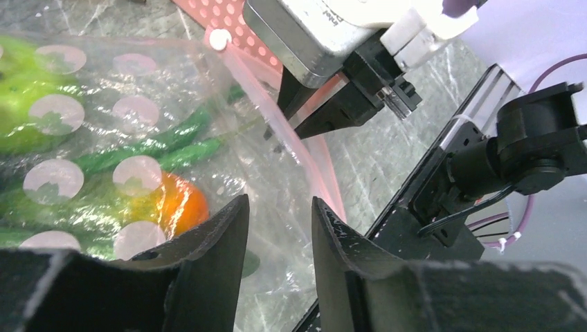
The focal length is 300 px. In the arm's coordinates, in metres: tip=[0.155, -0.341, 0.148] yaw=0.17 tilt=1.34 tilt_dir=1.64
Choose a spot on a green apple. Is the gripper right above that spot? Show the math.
Green apple: at (29, 82)
Spot straight below the gripper: (256, 222)
Error right in the image ~ -0.139 m
Error up in the image ~ 0.067 m
Image right, in the arm's axes = (cos(yaw), sin(yaw)) = (cos(0.17), sin(0.17)) = (0.986, 0.169)
Image up, in the arm's axes = (-sin(yaw), cos(yaw)) = (-0.169, 0.986)
Move = error right * image right + error up * image up = -0.139 * (0.986, 0.169) + 0.067 * (-0.169, 0.986) = (-0.148, 0.043) m
Target = tip + move = (0.155, -0.341) + (-0.148, 0.043) = (0.007, -0.298) m
Distance to move = sqrt((-0.148)**2 + 0.043**2) = 0.154 m
Lined up (within 0.02 m)? 0.154 >= 0.02, so no
